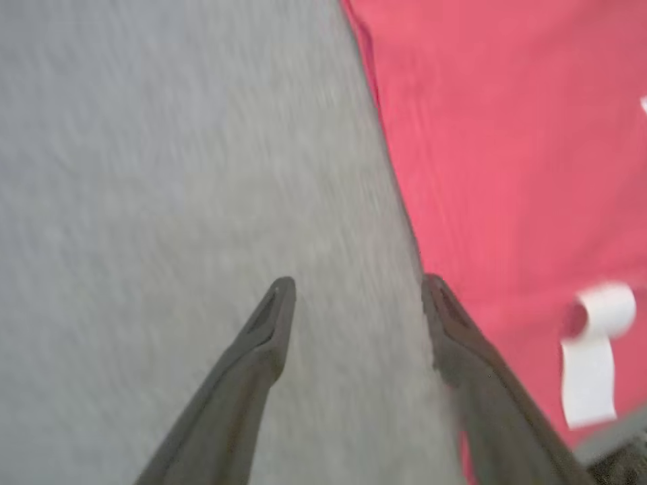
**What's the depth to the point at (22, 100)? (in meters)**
0.108 meters.

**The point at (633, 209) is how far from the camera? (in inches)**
5.7 inches.

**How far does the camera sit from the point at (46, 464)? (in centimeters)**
9.9 centimeters.

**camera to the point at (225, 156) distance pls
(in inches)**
4.5 inches.

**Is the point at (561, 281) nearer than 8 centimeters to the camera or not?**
No.

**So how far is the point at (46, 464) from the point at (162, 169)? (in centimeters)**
9.6 centimeters.

